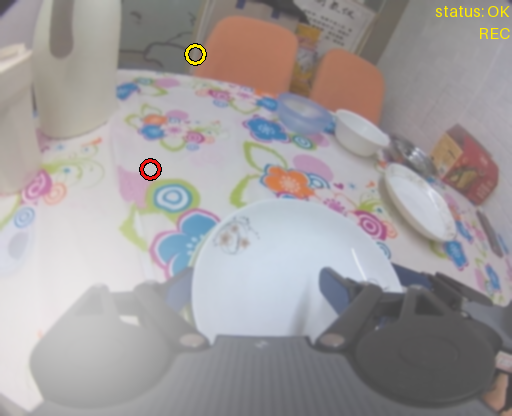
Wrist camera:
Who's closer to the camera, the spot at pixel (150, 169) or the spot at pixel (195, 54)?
the spot at pixel (150, 169)
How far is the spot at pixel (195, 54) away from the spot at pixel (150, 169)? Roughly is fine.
119 cm
